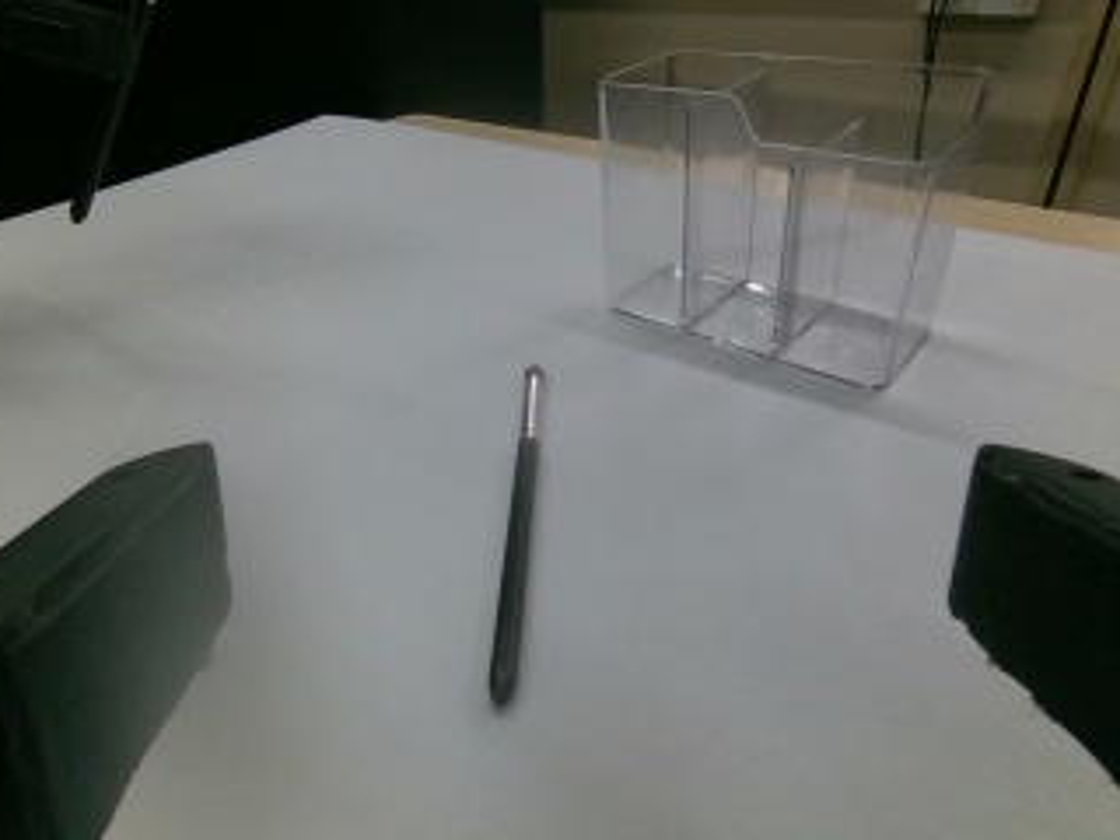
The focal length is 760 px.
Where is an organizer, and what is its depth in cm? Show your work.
Pixel: (785, 159)
Endpoints: (606, 207), (952, 229)
Size in pixels = √((952 - 606)² + (229 - 207)²) = 347 px
Physical size ≈ 12.9 cm
Distance from the camera = focal length × physical size / size in pixels = 760 × 12.9 / 347 = 28.3 cm
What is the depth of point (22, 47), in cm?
29.4
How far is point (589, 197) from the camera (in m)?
0.471
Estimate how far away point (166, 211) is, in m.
0.524
